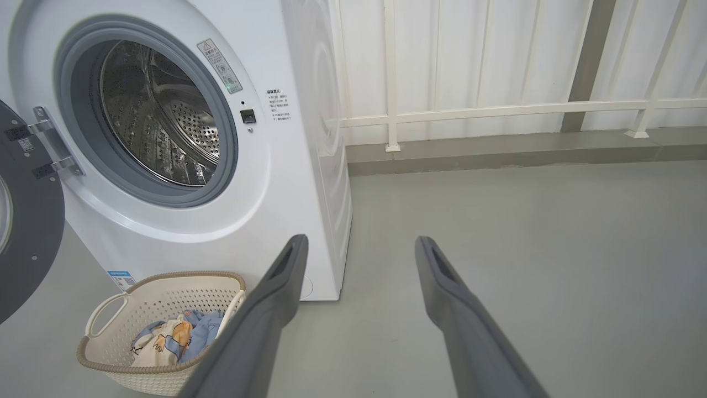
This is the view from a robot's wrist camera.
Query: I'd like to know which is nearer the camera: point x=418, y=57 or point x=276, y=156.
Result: Point x=276, y=156 is closer.
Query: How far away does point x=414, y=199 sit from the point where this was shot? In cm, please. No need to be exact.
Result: Depth: 104 centimetres.
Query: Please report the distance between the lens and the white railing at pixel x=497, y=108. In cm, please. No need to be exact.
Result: 115 centimetres or so.
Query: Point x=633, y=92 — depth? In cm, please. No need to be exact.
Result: Maybe 101 centimetres.
